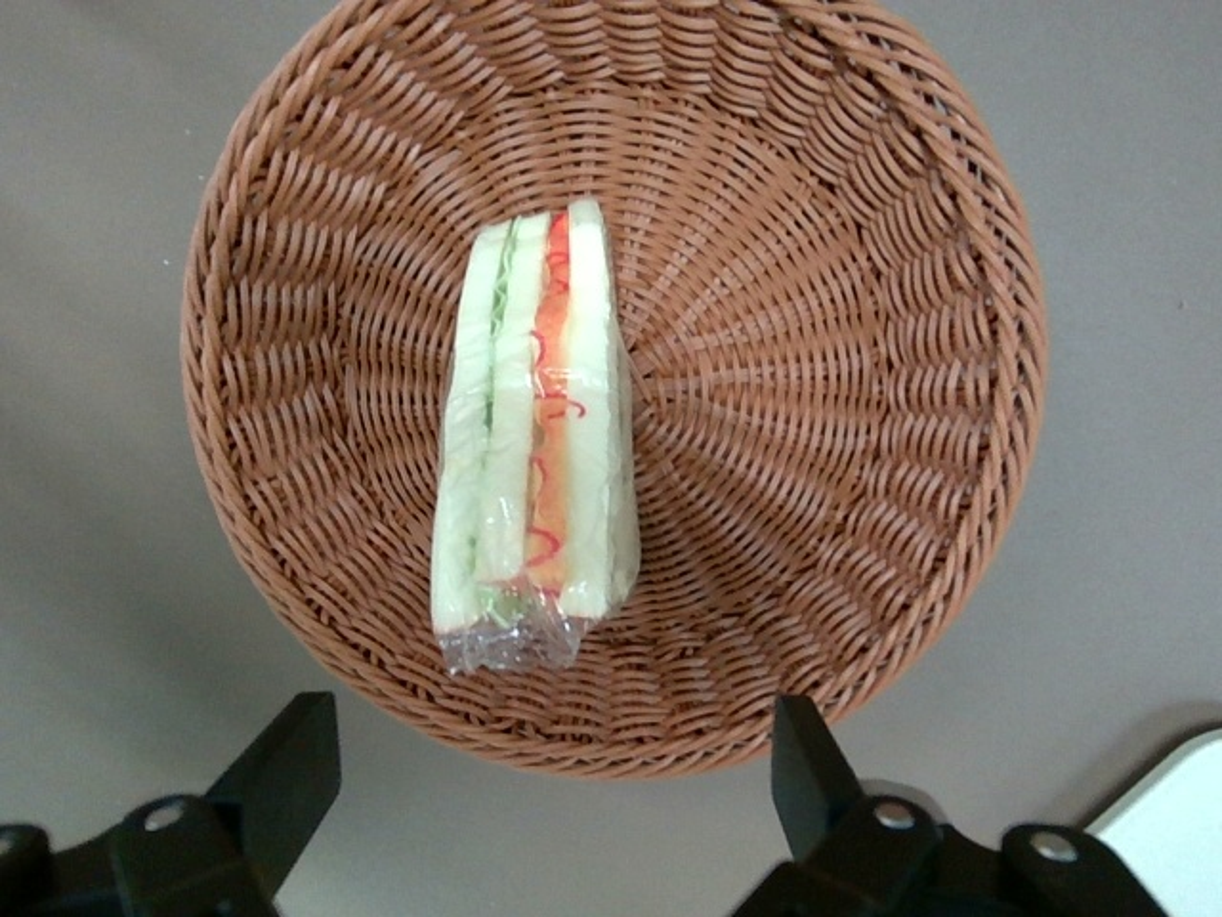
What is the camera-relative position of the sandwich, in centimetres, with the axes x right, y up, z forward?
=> (-2.3, 0.6, 20.8)
